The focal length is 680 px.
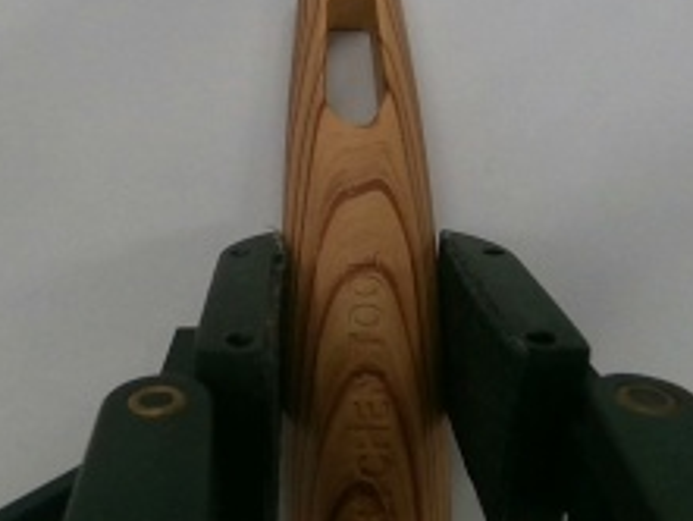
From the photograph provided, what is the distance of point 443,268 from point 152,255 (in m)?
0.047

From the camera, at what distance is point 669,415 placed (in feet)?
0.226

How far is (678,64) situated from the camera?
11.9 centimetres

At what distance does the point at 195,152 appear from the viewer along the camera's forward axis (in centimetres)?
11.1

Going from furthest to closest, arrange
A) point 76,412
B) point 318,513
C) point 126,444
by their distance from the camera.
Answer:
point 76,412
point 318,513
point 126,444

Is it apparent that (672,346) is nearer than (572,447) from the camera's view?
No

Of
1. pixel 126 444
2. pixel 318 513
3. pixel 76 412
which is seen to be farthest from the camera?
pixel 76 412

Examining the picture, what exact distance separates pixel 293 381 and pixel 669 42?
0.087 metres

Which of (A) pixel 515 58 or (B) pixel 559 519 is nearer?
(B) pixel 559 519

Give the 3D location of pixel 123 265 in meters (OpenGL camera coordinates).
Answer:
(-0.036, -0.001, -0.107)

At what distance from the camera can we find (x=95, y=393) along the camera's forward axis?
10.5 centimetres

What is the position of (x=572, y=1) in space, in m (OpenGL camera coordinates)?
(0.038, 0.044, -0.119)

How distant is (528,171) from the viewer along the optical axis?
115mm

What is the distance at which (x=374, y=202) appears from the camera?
8.9 cm

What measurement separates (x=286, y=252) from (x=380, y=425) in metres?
0.025

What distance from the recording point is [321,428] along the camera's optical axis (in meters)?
0.084

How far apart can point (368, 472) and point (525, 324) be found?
2.6 cm

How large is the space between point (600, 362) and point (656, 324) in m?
0.011

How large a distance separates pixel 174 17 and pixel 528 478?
0.089 meters

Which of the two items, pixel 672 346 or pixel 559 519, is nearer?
pixel 559 519

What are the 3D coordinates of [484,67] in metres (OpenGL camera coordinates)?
(0.023, 0.032, -0.116)

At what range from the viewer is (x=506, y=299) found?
7.9cm

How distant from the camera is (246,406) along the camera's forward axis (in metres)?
0.072
